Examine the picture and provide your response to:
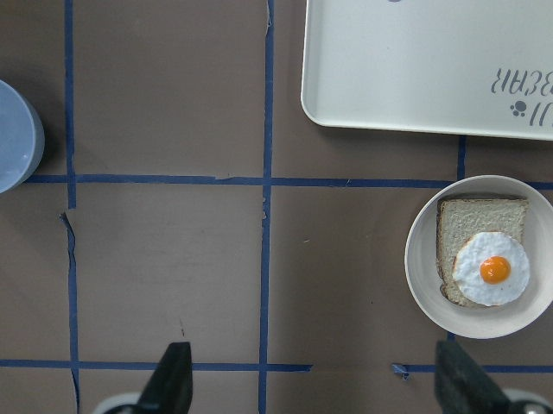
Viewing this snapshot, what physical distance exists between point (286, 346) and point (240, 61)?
1.173 ft

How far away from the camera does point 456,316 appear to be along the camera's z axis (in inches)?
19.59

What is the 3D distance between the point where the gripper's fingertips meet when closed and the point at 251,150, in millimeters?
357

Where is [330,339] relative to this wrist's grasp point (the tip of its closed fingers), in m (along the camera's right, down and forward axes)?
(0.053, 0.109, 0.349)

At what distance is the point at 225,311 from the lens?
1.655 feet

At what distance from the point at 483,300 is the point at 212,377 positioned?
34.9 centimetres

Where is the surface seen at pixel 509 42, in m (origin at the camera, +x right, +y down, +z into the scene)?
(0.279, -0.201, 0.483)

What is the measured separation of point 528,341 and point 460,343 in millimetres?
89

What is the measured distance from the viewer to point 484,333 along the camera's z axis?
1.612ft

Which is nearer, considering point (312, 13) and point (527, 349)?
point (312, 13)

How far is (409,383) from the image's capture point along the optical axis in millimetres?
516

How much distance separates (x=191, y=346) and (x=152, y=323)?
57 millimetres

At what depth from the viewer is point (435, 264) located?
494mm

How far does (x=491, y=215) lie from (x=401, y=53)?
0.731 feet

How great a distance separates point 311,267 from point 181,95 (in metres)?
0.27

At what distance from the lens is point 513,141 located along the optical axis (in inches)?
19.47

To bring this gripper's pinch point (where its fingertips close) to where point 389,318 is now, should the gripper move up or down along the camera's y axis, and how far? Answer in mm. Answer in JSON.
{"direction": "down", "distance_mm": 83}

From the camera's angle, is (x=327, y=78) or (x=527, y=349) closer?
(x=327, y=78)

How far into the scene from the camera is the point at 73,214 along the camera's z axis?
492 mm

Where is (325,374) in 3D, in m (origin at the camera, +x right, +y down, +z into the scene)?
(0.059, 0.213, 0.513)

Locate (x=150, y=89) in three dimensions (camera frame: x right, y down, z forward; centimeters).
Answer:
(-15.4, -14.4, 48.2)

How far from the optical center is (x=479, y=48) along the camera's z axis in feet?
1.58

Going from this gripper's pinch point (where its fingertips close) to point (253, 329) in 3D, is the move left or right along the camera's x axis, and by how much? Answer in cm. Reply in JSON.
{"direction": "left", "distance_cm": 4.4}

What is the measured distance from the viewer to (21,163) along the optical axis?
469mm
